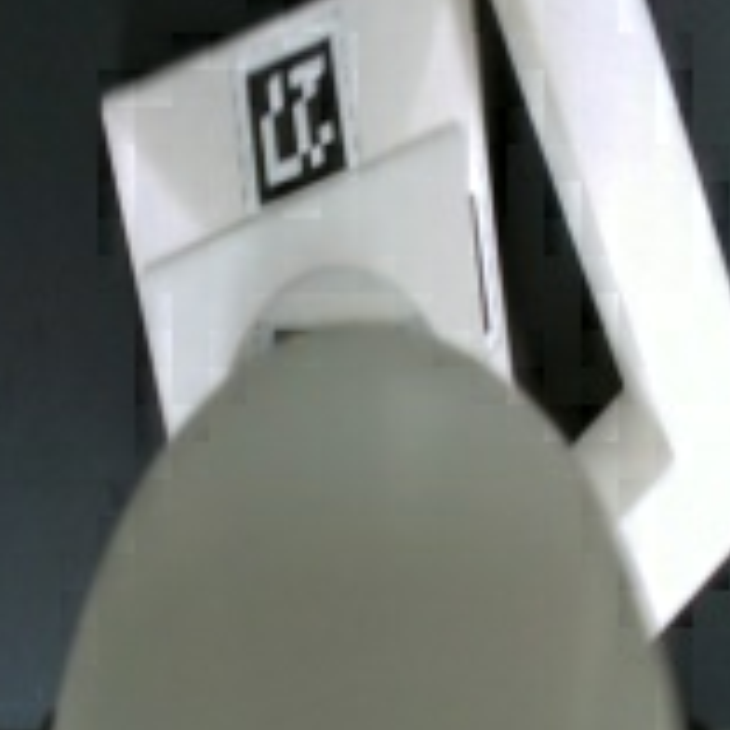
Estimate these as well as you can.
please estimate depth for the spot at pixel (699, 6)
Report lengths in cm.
18.4 cm
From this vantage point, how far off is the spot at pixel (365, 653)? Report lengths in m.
0.064 m
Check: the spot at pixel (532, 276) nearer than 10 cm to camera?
no
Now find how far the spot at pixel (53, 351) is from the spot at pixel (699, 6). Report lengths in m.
0.168 m
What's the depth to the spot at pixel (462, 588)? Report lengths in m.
0.065 m
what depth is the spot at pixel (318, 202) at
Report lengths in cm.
12.4 cm
